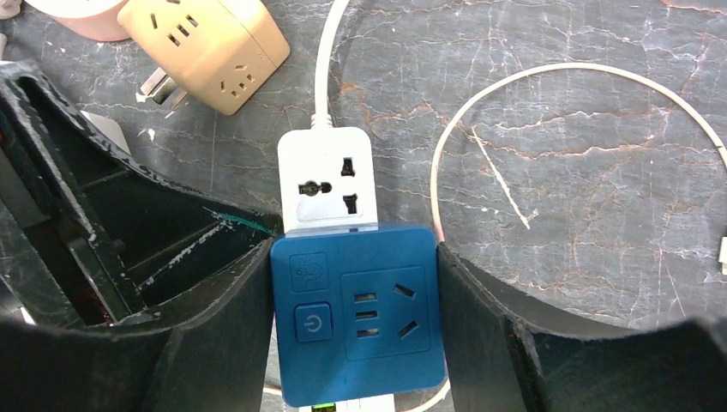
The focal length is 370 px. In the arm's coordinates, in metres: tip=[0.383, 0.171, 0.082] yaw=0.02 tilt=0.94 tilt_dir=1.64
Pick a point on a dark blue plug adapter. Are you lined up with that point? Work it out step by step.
Dark blue plug adapter: at (354, 272)
Where the gripper would land if lowered straight down: (357, 248)
Gap right in the image ≈ 0.001 m
Gap up in the image ≈ -0.007 m
Image right, in the arm's axes = (cos(yaw), sin(yaw)) = (cos(0.02), sin(0.02)) = (1.000, 0.020)
Image up, in the arm's axes = (-sin(yaw), cos(yaw)) = (-0.020, 1.000)
Move = gap right * image right + gap up * image up = 0.001 * (1.000, 0.020) + (-0.007) * (-0.020, 1.000) = (0.001, -0.007) m
New position = tip + move = (0.383, 0.171) + (0.001, -0.007) = (0.384, 0.164) m
Length of the move = sqrt(0.001^2 + (-0.007)^2) = 0.007 m
Lined up (within 0.02 m)? 0.007 < 0.02, so yes
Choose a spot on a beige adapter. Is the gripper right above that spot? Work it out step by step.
Beige adapter: at (213, 40)
Where the gripper would land if lowered straight down: (357, 248)
Gap right in the image ≈ -0.071 m
Gap up in the image ≈ 0.097 m
Image right, in the arm's axes = (cos(yaw), sin(yaw)) = (cos(0.02), sin(0.02)) = (1.000, 0.020)
Image up, in the arm's axes = (-sin(yaw), cos(yaw)) = (-0.020, 1.000)
Move = gap right * image right + gap up * image up = -0.071 * (1.000, 0.020) + 0.097 * (-0.020, 1.000) = (-0.073, 0.096) m
New position = tip + move = (0.383, 0.171) + (-0.073, 0.096) = (0.310, 0.267) m
Length of the move = sqrt((-0.073)^2 + 0.096^2) = 0.121 m
Lined up (within 0.02 m)? 0.121 >= 0.02, so no
